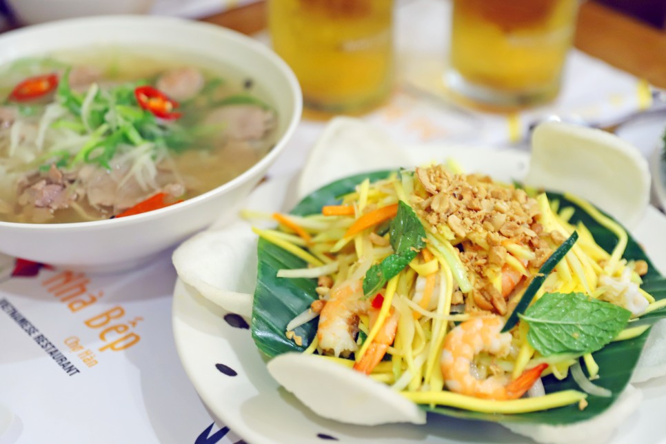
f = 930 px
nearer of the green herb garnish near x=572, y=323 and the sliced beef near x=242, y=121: green herb garnish
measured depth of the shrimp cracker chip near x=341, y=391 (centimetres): 39.9
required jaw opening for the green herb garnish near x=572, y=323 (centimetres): 2.8
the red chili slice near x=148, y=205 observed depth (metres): 0.505
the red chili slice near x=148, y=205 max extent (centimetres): 3.7
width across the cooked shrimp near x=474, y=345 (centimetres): 4.4
